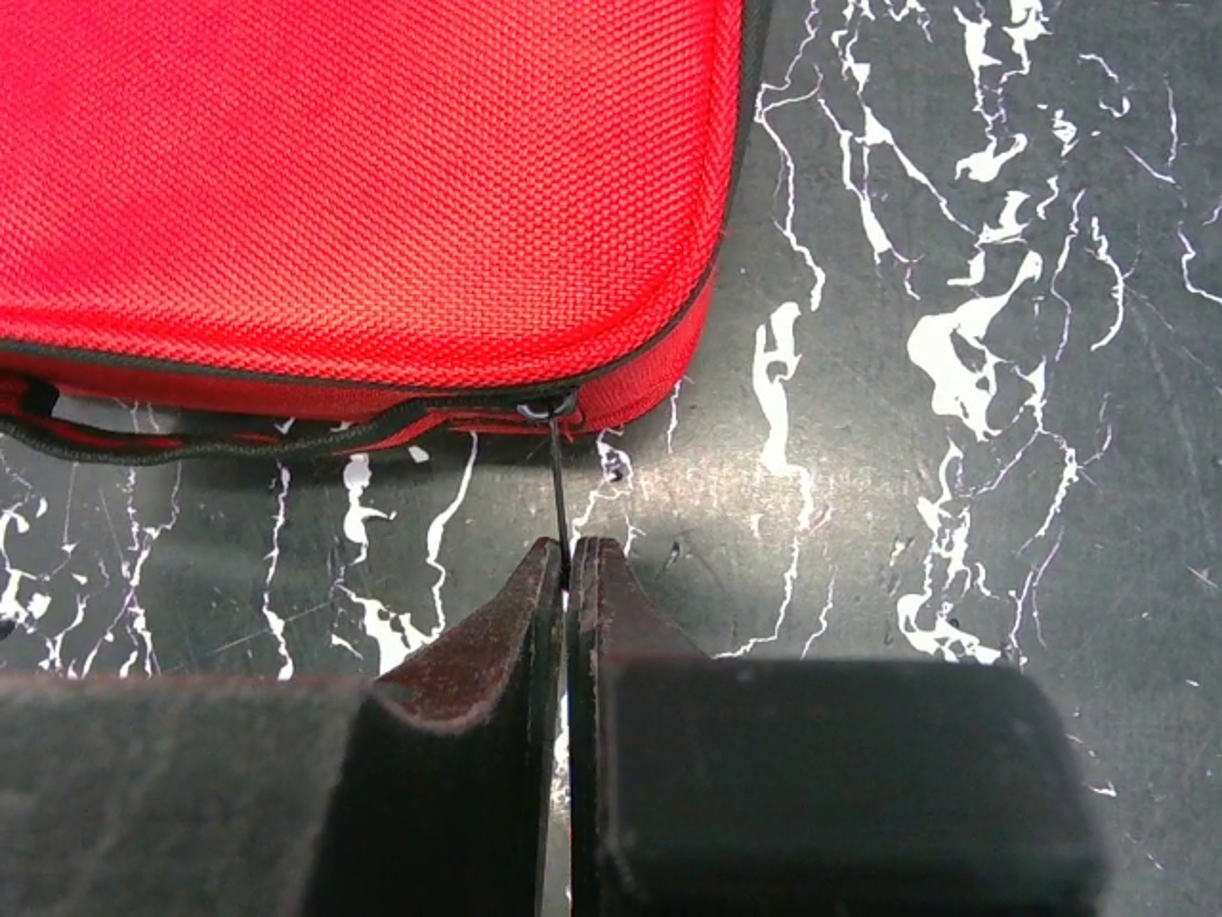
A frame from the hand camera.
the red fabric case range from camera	13 cm
